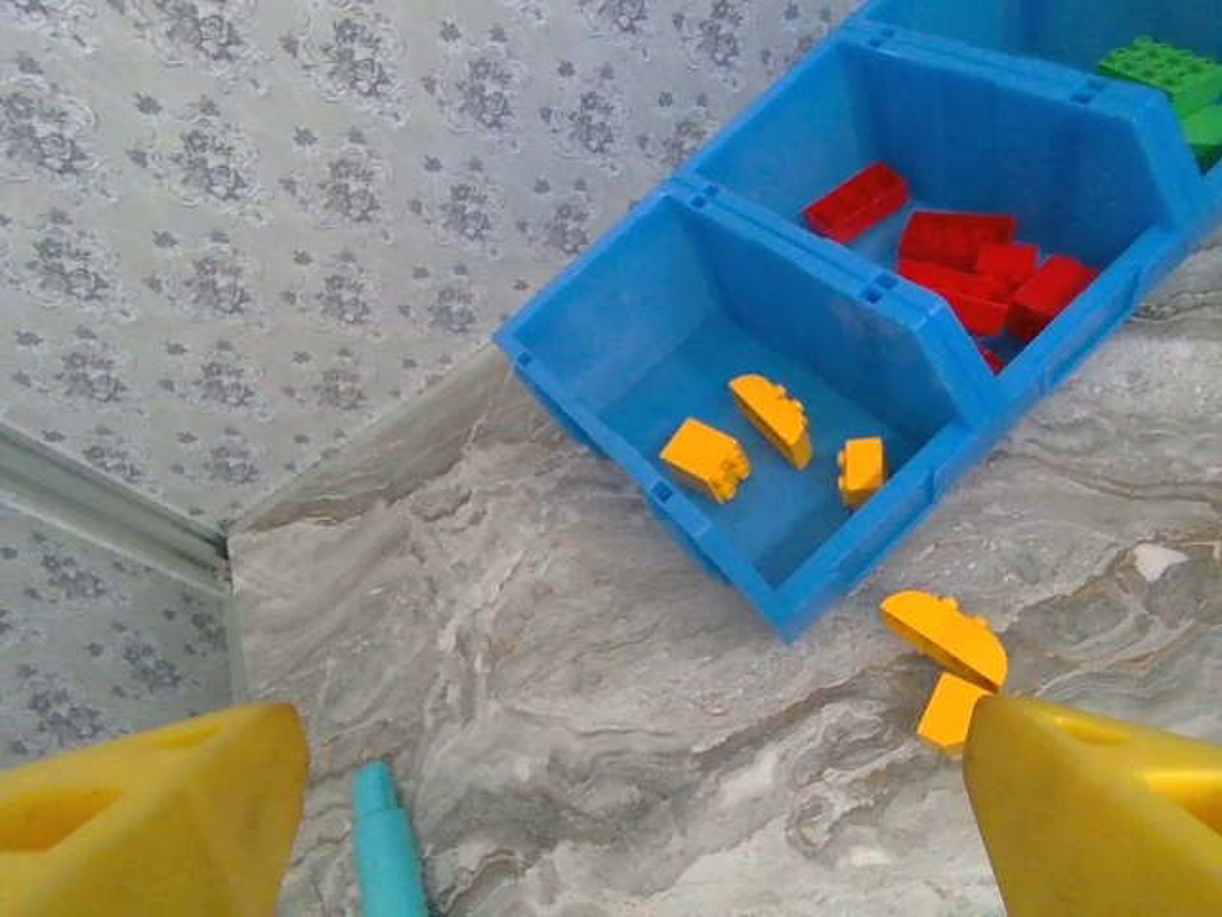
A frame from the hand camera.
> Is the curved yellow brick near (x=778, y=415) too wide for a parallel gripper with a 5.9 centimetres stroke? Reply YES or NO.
NO
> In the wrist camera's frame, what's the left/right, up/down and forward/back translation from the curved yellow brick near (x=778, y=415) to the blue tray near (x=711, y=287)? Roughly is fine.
3 centimetres left; 10 centimetres up; 8 centimetres forward
